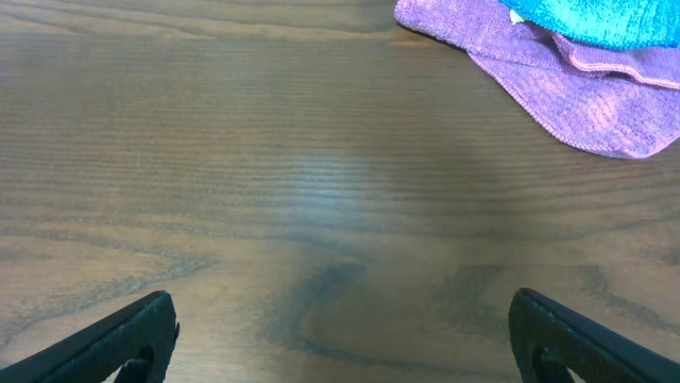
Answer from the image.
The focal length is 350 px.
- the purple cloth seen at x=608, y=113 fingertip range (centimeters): 25.9
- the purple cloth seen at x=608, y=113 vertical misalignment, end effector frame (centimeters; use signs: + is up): 2.0
